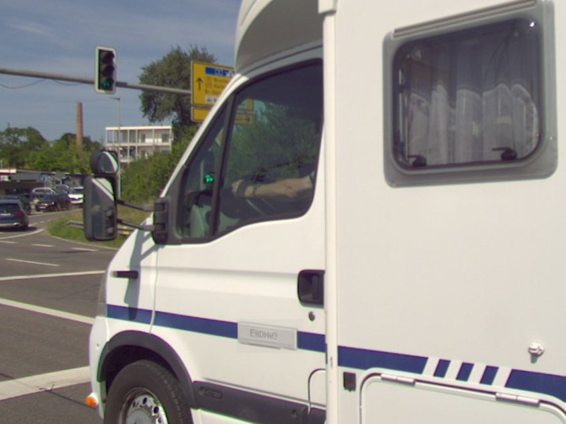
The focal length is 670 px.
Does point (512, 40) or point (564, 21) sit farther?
point (512, 40)

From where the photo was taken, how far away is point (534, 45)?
1.94 meters

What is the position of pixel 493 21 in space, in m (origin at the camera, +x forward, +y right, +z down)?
(1.93, 0.63, -0.55)

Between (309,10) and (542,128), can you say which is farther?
(309,10)

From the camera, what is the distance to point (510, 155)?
5.85 feet

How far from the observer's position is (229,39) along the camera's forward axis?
2904 millimetres

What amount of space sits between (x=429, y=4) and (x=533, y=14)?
33cm

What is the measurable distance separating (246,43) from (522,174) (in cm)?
153

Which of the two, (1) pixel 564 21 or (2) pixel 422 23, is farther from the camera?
(2) pixel 422 23

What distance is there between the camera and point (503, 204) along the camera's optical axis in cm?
178

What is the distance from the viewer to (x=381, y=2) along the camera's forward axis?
6.57 feet

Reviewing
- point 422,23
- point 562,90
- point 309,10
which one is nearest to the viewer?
point 562,90

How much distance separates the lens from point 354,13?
255 centimetres

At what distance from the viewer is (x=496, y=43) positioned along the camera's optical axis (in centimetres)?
199

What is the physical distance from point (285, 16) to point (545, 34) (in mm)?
1142

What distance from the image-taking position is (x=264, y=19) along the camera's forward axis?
2715 mm

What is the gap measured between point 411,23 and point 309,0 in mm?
379

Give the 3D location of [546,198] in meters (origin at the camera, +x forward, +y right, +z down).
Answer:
(1.71, 0.70, -0.03)

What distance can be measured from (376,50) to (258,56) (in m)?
1.02

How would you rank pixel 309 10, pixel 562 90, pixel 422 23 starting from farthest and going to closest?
pixel 309 10
pixel 422 23
pixel 562 90

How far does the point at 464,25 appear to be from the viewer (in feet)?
6.34

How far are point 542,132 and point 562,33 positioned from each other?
0.29 metres

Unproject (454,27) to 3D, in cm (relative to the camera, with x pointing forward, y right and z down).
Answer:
(193, 51, -53)
